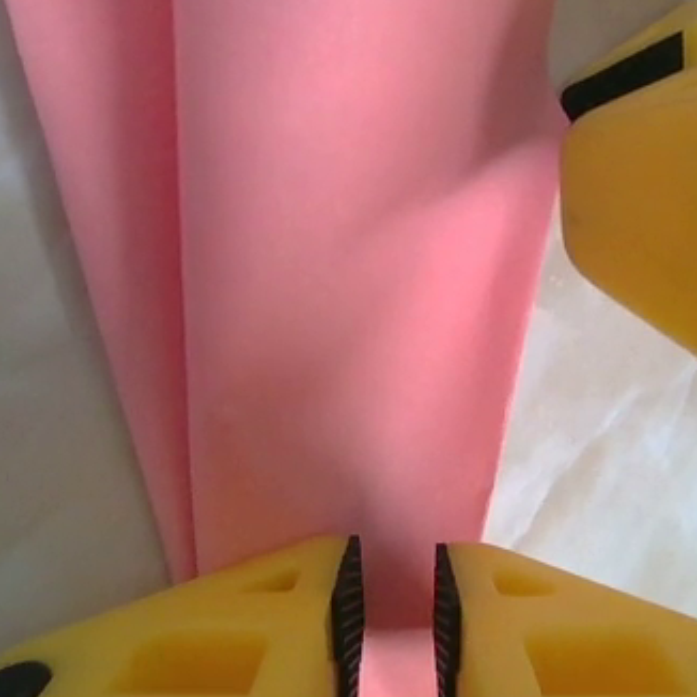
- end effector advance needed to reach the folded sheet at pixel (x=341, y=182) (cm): 1
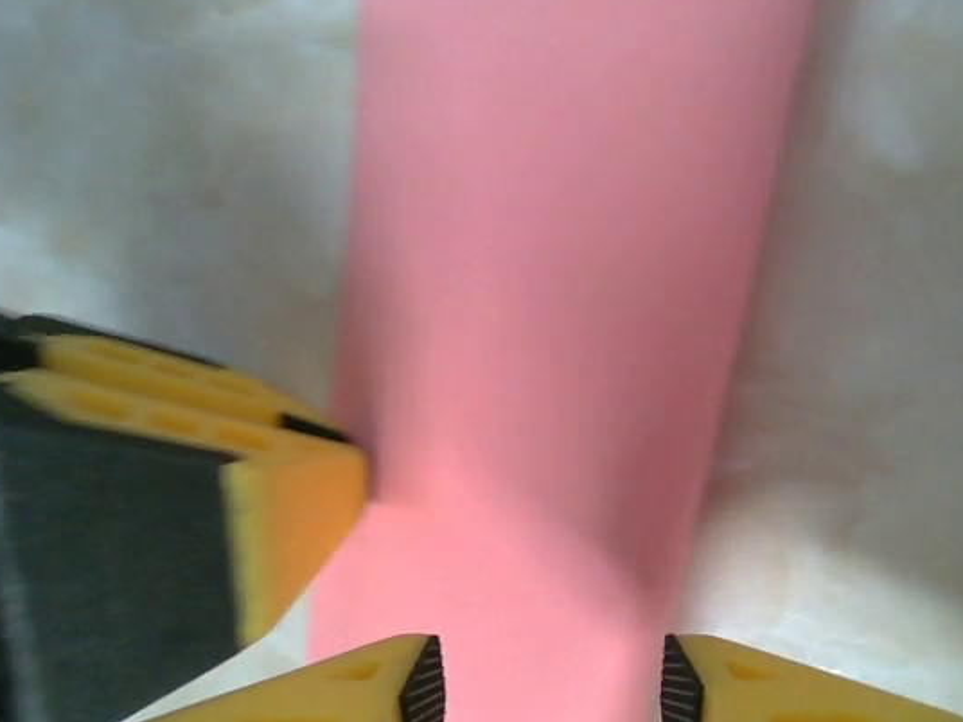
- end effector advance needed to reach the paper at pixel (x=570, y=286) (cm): 6
